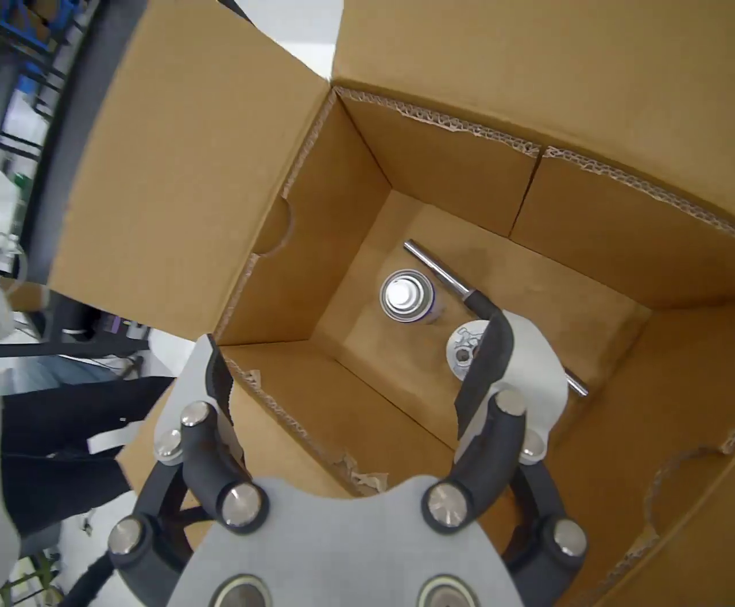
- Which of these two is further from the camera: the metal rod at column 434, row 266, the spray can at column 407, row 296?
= metal rod
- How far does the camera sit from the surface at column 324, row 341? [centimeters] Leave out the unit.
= 36.2
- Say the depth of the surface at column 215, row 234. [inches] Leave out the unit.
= 8.2
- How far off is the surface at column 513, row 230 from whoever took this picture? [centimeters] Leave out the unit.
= 25.7
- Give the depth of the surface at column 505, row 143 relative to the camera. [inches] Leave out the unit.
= 5.8
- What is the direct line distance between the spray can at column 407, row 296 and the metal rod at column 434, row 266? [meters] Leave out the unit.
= 0.101
